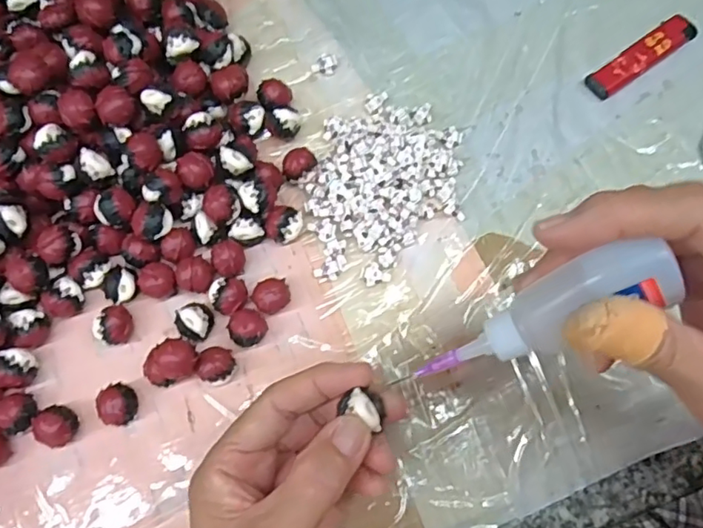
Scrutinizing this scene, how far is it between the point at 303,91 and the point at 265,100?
3.0cm

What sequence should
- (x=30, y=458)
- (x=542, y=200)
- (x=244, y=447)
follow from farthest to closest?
(x=542, y=200) → (x=30, y=458) → (x=244, y=447)

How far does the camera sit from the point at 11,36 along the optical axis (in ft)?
1.060

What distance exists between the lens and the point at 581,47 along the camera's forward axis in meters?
0.359

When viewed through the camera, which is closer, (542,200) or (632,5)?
(542,200)

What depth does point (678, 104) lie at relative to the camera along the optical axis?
340mm

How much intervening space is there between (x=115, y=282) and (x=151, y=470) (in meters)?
0.098

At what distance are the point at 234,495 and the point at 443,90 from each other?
25.9cm

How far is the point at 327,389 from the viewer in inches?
9.14

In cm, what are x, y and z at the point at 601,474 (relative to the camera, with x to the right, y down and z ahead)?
(12.8, 10.7, 28.4)

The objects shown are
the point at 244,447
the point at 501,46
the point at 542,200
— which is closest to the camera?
the point at 244,447

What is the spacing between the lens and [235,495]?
0.714 feet

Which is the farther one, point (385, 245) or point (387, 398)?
point (385, 245)

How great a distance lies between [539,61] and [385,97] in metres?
0.103

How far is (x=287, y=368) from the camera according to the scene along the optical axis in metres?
0.295

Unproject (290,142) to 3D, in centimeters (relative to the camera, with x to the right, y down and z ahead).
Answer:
(-3.7, -7.3, 33.7)

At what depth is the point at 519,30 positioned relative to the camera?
361mm

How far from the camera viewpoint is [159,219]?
291 millimetres

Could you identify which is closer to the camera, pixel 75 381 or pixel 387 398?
pixel 387 398

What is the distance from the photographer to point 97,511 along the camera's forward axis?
10.84 inches

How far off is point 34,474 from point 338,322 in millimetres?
172

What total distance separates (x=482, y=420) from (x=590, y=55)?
24.2cm

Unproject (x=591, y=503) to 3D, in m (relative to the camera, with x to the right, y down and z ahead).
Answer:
(0.122, 0.122, 0.284)
